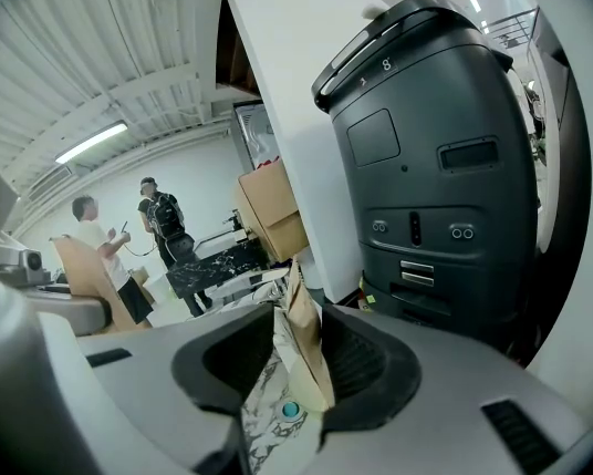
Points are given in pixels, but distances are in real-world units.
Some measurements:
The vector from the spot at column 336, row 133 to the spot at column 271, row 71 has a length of eighteen inches.
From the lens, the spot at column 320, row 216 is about twenty-nine inches away.
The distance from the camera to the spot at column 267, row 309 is four inches.
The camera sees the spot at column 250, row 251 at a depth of thirty-three inches.
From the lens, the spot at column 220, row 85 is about sixty-two inches away.
